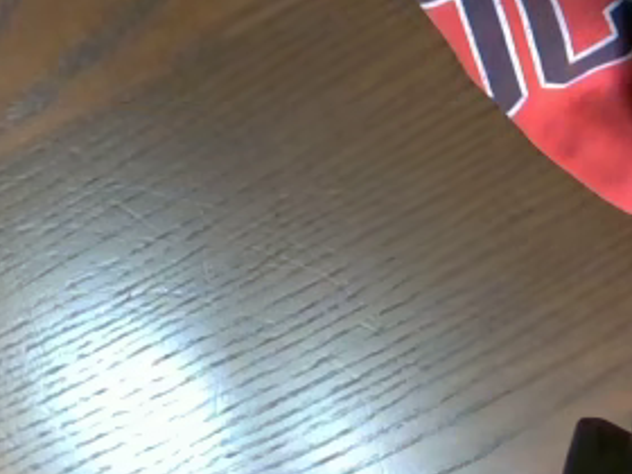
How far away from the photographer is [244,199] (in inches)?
8.47

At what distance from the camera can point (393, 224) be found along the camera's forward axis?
226mm

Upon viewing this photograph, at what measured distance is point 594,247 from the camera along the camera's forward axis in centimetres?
24.0

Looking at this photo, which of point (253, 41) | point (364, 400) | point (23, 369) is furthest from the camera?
point (364, 400)

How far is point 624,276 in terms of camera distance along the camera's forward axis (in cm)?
24.6

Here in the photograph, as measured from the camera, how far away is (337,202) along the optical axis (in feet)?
0.724

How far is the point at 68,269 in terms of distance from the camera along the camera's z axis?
0.213 metres

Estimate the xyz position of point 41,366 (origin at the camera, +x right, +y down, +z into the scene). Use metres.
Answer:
(-0.087, 0.041, 0.222)

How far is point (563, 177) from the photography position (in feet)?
0.755

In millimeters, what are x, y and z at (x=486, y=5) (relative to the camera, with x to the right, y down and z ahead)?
(43, -60, 197)

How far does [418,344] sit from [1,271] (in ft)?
0.434

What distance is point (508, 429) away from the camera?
0.851ft

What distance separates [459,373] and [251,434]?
70 millimetres

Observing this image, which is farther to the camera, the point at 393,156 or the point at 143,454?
the point at 143,454

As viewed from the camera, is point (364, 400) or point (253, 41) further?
point (364, 400)

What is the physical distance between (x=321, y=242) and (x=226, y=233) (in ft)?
0.094

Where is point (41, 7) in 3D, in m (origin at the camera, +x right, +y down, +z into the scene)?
(-0.074, -0.062, 0.187)

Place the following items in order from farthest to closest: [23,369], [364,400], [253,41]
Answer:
1. [364,400]
2. [23,369]
3. [253,41]

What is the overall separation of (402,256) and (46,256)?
0.354ft

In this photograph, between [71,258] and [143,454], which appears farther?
[143,454]

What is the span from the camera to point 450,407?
0.828ft

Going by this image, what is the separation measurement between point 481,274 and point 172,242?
9.6cm
